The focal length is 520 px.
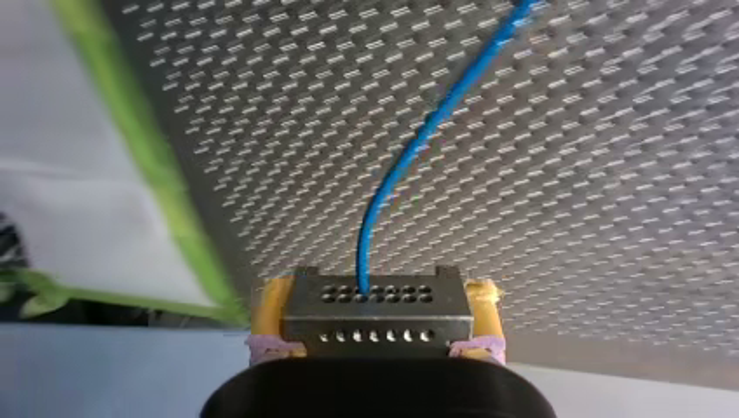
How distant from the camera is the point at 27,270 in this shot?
68.6 centimetres

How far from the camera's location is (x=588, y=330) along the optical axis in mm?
481

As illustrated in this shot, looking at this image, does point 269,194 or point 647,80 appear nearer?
point 647,80

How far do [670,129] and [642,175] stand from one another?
1.48 inches

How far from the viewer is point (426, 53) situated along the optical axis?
329mm

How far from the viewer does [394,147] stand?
0.387 m

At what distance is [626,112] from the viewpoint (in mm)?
325

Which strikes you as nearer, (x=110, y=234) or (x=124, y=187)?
(x=124, y=187)

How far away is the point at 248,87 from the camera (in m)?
0.382

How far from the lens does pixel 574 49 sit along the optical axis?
12.01 inches

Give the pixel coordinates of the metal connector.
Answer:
(375, 328)

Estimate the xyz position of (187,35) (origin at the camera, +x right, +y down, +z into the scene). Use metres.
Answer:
(-0.127, -0.130, 0.363)

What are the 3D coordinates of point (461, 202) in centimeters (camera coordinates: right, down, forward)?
(7.0, -1.6, 41.0)

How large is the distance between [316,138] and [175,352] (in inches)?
16.23

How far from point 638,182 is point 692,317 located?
0.513 feet

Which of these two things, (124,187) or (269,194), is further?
(124,187)

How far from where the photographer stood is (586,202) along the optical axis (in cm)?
38.1

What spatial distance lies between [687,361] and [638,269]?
0.436 feet
